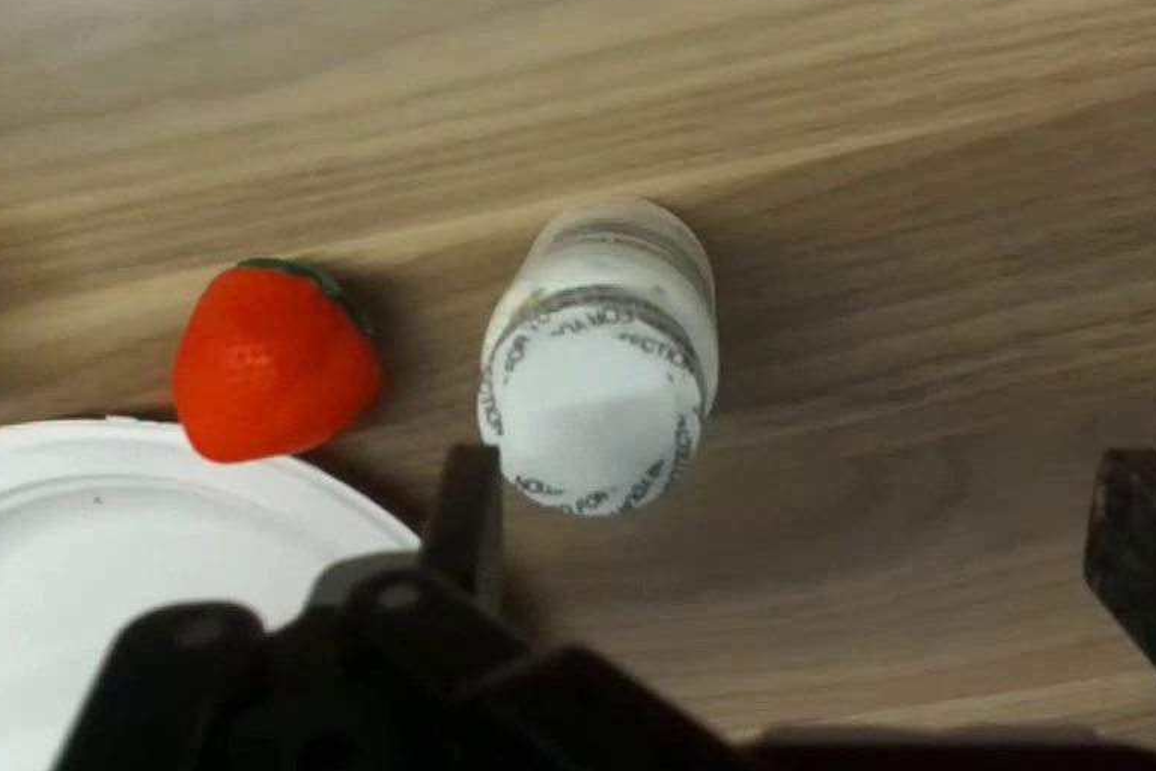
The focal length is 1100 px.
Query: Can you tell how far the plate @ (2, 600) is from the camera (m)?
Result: 0.314
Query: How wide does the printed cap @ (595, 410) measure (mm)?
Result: 39
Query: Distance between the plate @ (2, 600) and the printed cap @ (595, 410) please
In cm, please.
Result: 21.8
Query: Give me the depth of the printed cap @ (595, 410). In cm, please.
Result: 19.1
